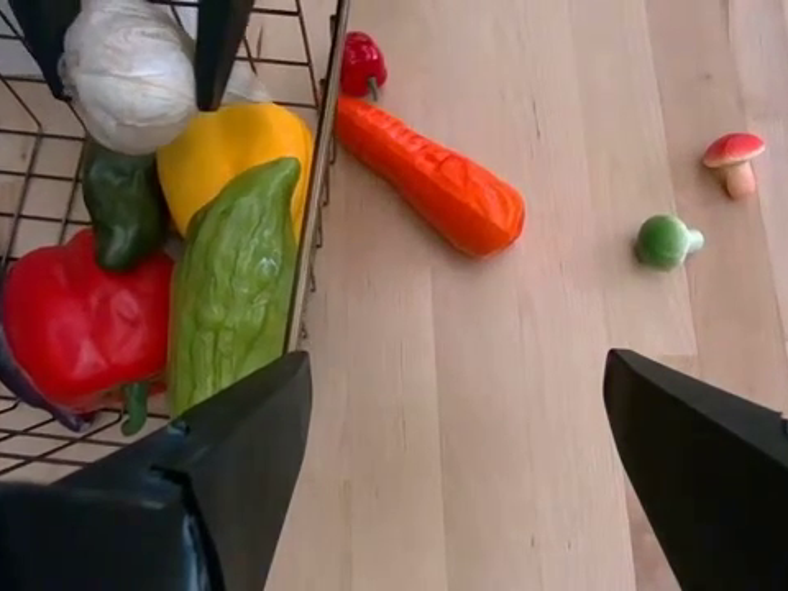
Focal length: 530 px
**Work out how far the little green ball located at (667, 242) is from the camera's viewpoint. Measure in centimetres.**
27.4

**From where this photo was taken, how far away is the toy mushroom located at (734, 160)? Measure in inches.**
11.3

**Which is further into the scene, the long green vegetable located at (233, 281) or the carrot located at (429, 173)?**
carrot

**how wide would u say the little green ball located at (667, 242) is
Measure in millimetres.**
26

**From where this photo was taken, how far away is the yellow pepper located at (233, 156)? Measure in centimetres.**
23.7

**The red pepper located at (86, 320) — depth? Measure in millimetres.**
221

